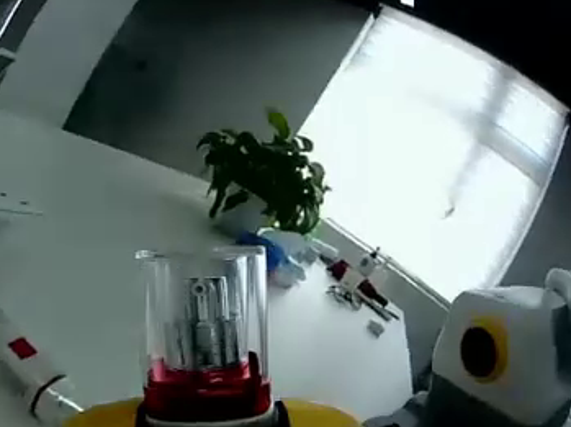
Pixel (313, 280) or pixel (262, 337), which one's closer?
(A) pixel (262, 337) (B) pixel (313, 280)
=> A
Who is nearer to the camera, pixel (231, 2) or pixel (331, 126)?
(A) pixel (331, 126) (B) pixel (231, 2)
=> A
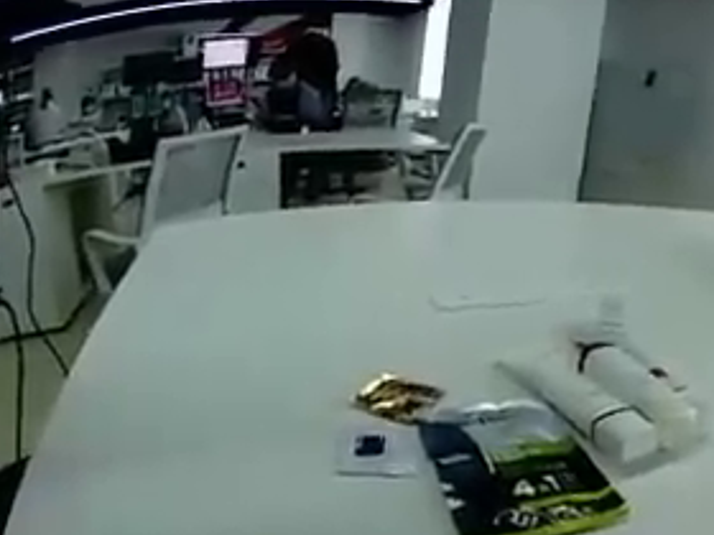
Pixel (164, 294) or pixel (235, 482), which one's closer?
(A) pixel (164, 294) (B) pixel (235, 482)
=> B
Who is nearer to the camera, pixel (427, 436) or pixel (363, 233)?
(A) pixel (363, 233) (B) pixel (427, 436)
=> B
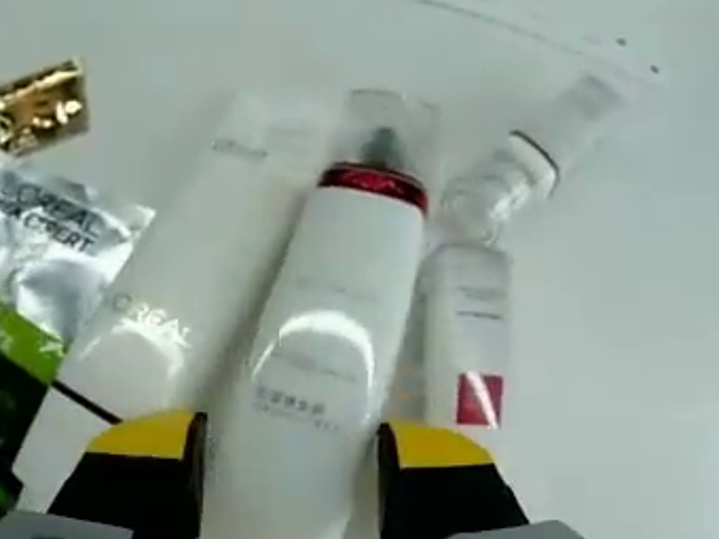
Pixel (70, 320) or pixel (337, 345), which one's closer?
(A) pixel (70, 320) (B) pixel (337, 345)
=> B
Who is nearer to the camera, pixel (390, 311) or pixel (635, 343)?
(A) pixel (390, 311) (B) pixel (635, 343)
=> A
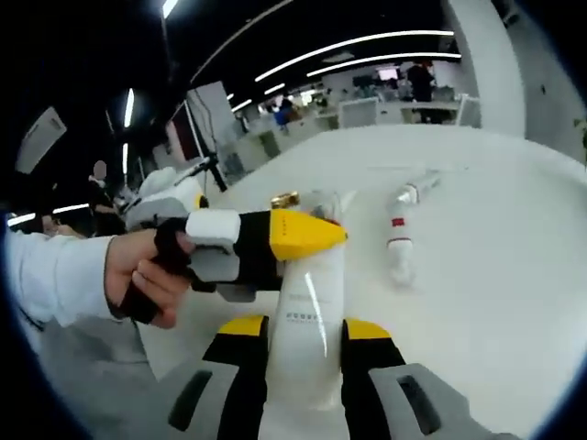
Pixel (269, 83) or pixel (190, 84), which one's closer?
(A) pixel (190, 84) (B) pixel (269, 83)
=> A
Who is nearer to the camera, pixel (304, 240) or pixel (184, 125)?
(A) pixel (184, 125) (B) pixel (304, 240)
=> B
